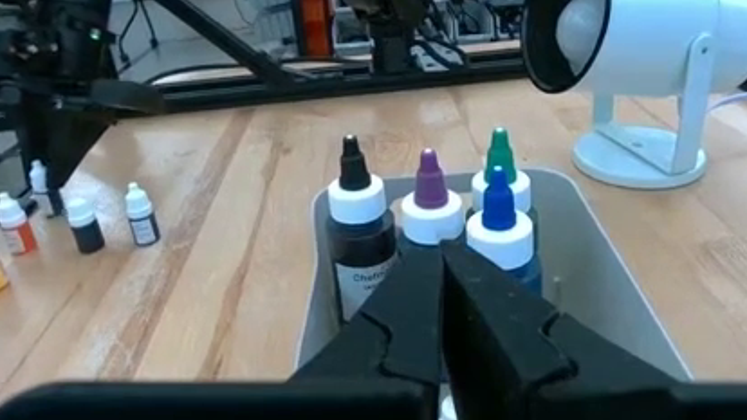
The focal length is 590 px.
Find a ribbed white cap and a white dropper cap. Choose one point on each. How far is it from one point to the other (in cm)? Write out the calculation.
Ribbed white cap: pixel (356, 204), depth ≈ 27.7 cm
White dropper cap: pixel (139, 206), depth ≈ 43.2 cm
Offset across the image ≈ 16.8 cm
Depth offset = 43.2 - 27.7 = 15.5 cm
Distance = √(offset across the image² + depth offset²) = √(16.8² + 15.5²) = 22.9 cm
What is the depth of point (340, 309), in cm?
31.2
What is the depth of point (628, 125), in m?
0.560
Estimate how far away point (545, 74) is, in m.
0.451
